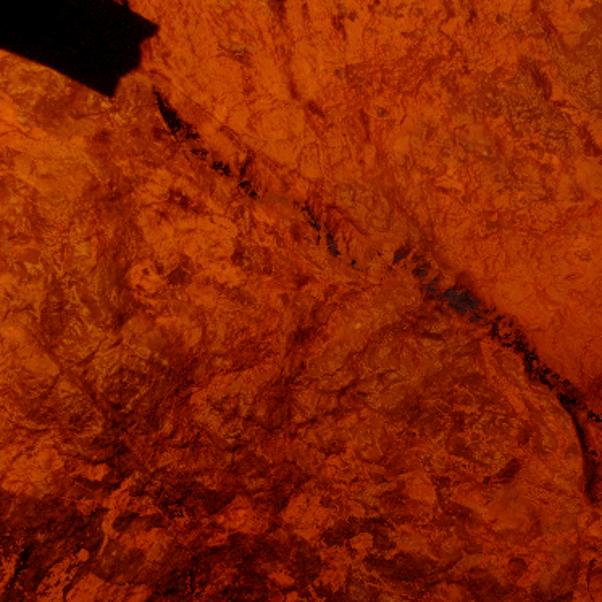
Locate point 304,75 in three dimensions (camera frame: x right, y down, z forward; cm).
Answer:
(1, -62, 156)

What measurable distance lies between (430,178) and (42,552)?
1.30 m

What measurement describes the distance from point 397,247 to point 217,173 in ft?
1.64

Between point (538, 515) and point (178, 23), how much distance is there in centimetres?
154

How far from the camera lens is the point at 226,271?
4.16ft

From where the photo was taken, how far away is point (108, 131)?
1.28 m

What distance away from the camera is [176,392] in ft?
3.81

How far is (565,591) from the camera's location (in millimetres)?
996

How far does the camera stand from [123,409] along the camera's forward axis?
109 centimetres

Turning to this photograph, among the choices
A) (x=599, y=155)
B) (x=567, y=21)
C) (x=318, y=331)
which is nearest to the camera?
(x=318, y=331)

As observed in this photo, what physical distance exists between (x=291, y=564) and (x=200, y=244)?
2.55ft

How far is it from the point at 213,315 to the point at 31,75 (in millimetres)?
667

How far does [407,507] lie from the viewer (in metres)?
1.12

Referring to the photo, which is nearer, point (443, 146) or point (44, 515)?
point (44, 515)

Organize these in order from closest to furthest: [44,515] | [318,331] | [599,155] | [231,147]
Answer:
[44,515] → [318,331] → [231,147] → [599,155]

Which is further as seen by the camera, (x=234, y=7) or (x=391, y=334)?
(x=234, y=7)

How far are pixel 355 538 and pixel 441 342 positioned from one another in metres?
0.52

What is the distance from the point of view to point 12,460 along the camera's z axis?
0.98 meters

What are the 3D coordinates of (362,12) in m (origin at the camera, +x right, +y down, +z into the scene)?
(0.18, -0.82, 1.62)

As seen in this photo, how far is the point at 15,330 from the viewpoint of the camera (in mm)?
1052

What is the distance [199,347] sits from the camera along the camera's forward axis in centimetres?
121

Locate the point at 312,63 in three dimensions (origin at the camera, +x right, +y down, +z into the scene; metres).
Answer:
(0.04, -0.66, 1.57)
